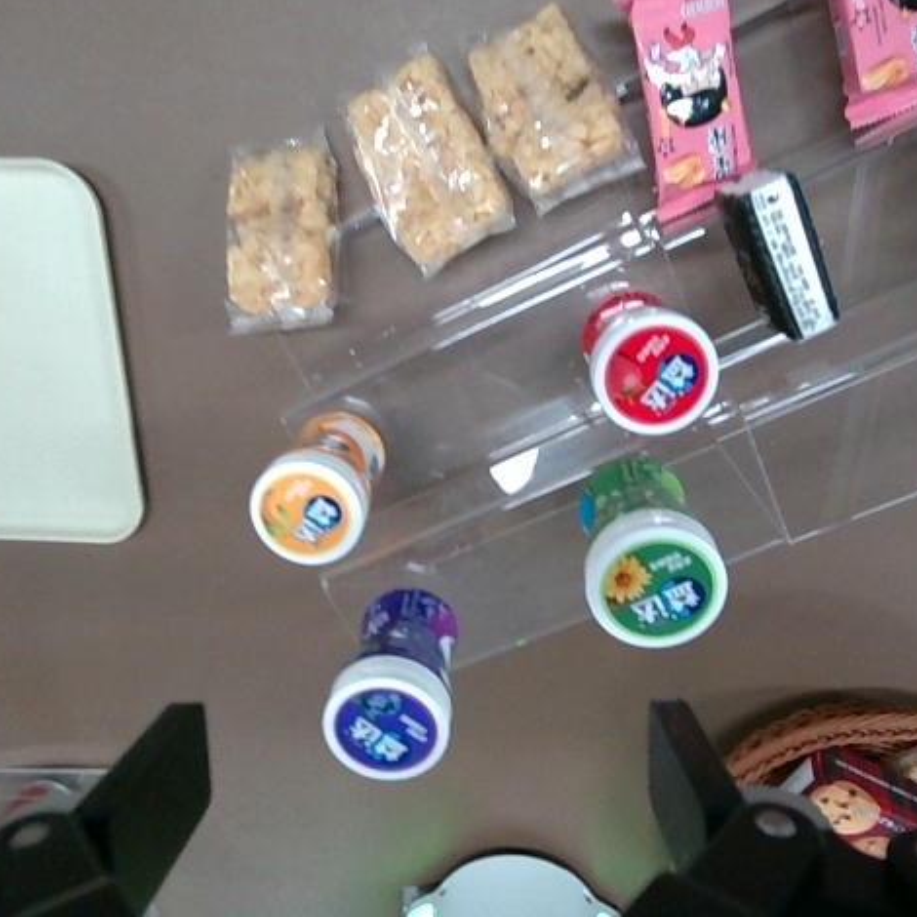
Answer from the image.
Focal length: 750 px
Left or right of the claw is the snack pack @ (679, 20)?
Right.
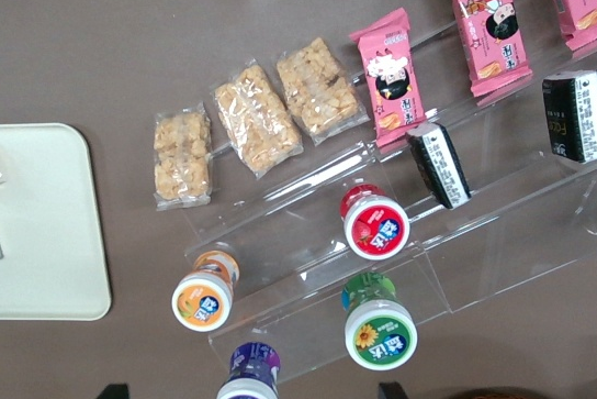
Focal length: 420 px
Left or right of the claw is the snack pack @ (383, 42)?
Right.
